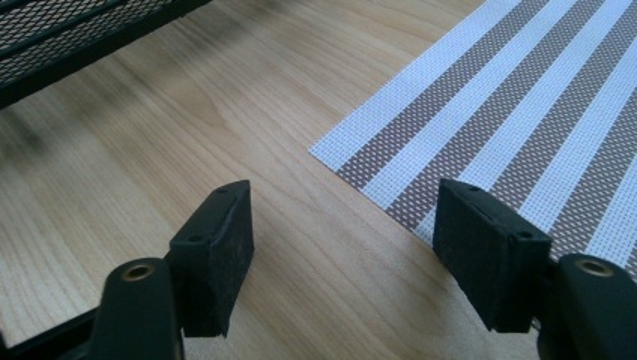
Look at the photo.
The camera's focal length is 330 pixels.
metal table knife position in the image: Metal table knife not visible.
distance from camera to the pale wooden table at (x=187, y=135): 12.7 cm.
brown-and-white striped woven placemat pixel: (x=526, y=96)
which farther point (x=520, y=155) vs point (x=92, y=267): Point (x=520, y=155).
